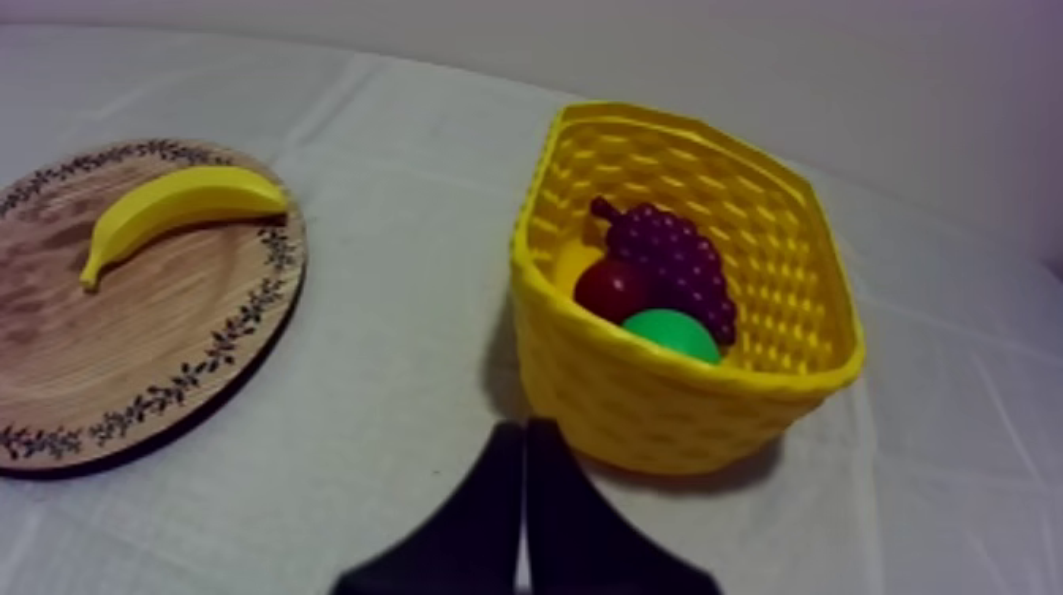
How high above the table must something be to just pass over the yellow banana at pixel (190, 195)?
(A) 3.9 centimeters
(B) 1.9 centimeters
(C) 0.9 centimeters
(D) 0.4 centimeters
(A) 3.9 centimeters
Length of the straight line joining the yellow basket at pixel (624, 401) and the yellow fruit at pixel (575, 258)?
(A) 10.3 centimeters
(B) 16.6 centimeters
(B) 16.6 centimeters
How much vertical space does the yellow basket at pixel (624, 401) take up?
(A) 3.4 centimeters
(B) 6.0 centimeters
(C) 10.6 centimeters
(C) 10.6 centimeters
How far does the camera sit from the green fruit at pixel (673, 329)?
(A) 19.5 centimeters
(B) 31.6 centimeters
(B) 31.6 centimeters
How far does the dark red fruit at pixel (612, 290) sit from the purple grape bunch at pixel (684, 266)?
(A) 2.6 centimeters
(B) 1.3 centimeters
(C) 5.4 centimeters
(C) 5.4 centimeters
